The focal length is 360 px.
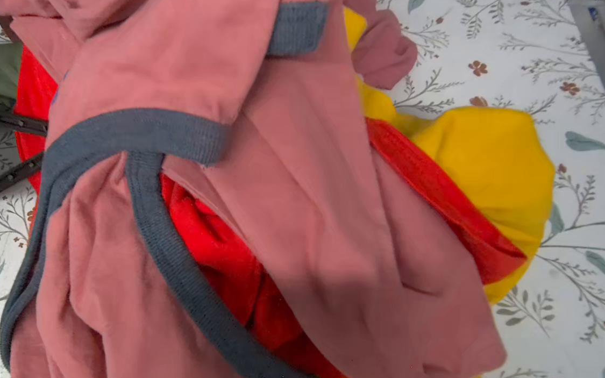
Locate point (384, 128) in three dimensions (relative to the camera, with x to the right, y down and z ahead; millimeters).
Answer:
(38, -27, 197)

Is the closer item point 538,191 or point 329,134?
point 329,134

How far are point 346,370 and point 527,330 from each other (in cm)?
17.5

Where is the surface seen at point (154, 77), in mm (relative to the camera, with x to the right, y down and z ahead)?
(-64, -45, 150)

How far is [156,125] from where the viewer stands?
14.5 cm

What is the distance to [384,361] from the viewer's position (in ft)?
0.519

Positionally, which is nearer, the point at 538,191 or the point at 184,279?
the point at 184,279

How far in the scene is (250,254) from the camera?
164 millimetres

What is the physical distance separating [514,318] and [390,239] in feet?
0.521

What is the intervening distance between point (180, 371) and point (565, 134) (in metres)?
0.355

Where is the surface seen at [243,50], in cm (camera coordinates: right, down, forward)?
(-2.4, -4.9, 14.2)

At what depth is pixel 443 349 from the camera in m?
0.185

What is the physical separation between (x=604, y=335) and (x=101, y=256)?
1.043 feet

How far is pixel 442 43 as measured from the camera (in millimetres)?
395

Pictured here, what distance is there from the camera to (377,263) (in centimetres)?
16.0

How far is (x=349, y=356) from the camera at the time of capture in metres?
0.156

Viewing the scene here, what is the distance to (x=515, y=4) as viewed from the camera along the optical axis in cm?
43.1

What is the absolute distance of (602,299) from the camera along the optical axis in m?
0.293

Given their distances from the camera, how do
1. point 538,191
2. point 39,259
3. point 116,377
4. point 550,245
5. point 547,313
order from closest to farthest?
point 116,377 → point 39,259 → point 538,191 → point 547,313 → point 550,245

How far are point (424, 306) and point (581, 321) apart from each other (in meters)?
0.167

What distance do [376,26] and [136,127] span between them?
246 mm

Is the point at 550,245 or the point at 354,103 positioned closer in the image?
the point at 354,103

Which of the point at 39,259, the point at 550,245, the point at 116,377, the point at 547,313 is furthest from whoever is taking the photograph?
the point at 550,245
